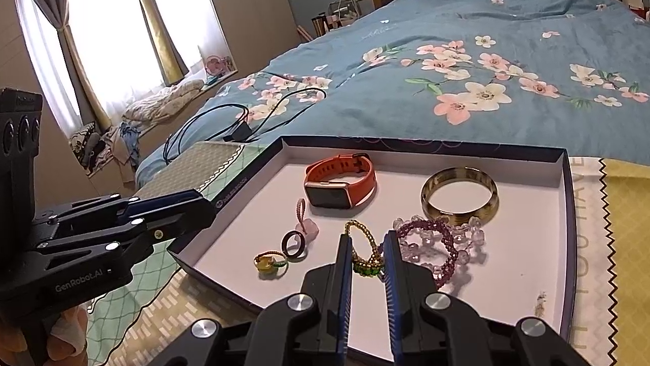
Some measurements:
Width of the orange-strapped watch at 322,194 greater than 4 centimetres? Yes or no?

yes

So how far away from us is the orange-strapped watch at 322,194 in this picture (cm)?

roughly 26.4 centimetres

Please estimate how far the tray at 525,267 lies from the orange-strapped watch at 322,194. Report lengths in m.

roughly 0.171 metres

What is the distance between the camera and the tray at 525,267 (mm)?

roughly 174 millimetres

